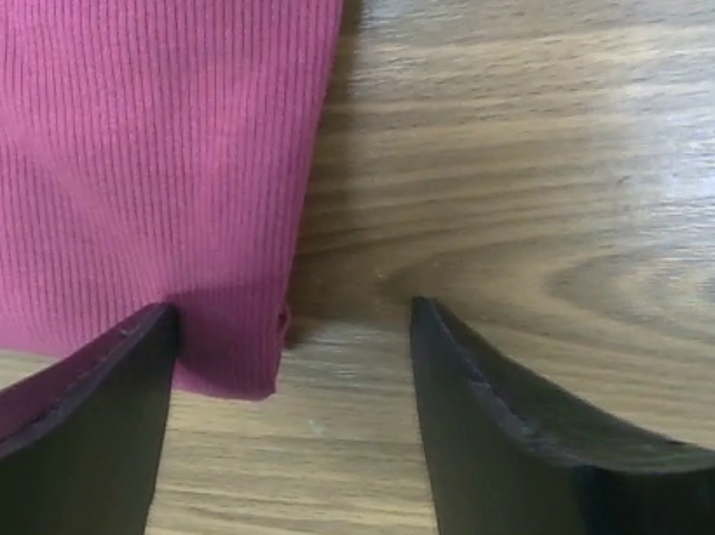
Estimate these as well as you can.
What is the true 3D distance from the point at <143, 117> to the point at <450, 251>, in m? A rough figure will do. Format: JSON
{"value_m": 0.07}
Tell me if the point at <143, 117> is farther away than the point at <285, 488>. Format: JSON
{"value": false}
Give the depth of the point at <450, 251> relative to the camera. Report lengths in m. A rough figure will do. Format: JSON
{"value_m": 0.15}
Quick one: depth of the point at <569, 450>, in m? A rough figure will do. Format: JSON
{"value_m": 0.07}
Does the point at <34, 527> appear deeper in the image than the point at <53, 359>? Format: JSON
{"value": false}
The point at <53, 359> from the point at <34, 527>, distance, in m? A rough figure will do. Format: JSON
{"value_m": 0.12}
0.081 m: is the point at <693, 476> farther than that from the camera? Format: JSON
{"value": false}
